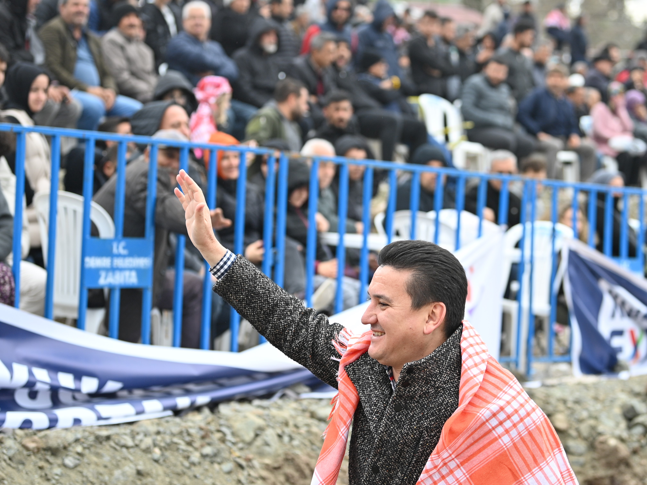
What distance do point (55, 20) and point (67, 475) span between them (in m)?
7.71

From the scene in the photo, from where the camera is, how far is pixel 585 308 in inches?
496

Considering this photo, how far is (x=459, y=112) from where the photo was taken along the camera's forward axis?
933 inches

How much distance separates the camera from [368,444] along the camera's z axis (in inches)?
197

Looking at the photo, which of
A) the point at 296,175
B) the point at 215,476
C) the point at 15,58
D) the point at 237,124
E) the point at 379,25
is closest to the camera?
the point at 215,476

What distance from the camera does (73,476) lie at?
25.8 feet

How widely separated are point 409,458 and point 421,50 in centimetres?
1889

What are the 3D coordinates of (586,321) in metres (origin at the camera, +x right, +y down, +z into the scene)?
(2.04, 0.61, 12.61)

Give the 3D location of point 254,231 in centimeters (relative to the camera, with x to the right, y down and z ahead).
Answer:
(-44, -7, 1030)

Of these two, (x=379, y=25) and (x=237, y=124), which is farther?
(x=379, y=25)

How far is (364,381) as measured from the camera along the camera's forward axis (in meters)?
5.09

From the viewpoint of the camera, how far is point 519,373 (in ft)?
40.4

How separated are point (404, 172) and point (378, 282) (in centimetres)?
991

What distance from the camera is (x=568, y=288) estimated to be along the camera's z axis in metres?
12.5

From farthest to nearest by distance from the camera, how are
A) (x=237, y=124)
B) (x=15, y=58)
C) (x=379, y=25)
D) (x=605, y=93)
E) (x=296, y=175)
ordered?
1. (x=605, y=93)
2. (x=379, y=25)
3. (x=237, y=124)
4. (x=15, y=58)
5. (x=296, y=175)

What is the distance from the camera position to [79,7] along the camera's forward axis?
14870mm

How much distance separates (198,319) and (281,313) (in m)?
4.53

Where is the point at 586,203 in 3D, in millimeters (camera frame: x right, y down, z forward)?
(3397, -507, 21016)

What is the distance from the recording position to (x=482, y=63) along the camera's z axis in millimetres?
26504

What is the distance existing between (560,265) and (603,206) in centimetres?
151

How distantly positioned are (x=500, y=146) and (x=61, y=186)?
35.2ft

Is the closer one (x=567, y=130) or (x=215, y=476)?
(x=215, y=476)

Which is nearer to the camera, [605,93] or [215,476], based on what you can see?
[215,476]
